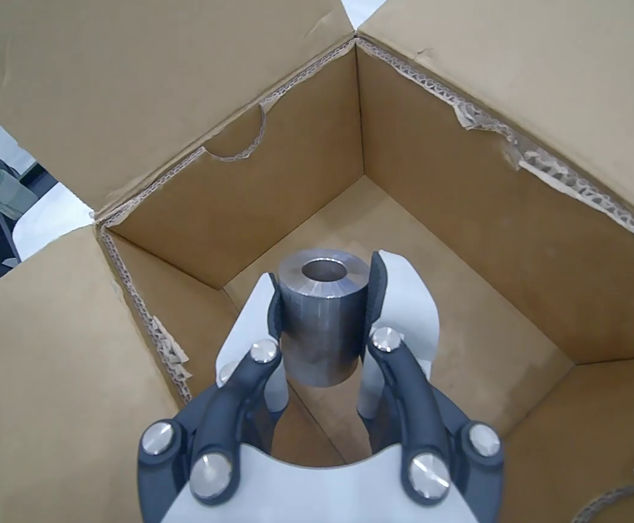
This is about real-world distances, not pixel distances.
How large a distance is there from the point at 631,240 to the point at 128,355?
0.879ft

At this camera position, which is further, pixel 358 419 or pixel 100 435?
pixel 358 419

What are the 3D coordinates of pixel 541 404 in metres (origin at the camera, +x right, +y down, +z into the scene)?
(0.191, 0.124, 0.230)

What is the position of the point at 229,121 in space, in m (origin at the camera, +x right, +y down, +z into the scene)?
(-0.064, -0.099, 0.212)

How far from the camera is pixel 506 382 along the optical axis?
0.246 m

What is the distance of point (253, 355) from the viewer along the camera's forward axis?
8.4 cm

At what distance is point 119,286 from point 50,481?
0.315 feet

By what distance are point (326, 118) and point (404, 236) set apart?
0.145 metres

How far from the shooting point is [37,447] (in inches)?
5.31

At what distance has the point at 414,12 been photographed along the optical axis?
0.202 metres

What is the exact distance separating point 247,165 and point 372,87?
120mm

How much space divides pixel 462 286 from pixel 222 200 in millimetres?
240

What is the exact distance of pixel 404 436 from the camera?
64 millimetres

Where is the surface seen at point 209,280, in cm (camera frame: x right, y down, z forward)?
(-11.4, 2.3, 31.4)

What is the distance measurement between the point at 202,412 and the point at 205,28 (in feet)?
0.727

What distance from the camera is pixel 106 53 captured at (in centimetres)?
16.8

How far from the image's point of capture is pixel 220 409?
0.230 feet

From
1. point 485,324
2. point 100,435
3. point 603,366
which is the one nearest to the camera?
point 100,435

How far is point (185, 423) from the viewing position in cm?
7.6

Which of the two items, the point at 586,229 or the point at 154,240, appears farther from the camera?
the point at 154,240

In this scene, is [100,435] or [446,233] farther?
[446,233]

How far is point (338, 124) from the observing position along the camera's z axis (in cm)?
26.9

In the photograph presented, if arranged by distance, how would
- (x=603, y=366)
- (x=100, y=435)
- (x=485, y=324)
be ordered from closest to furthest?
(x=100, y=435) < (x=603, y=366) < (x=485, y=324)
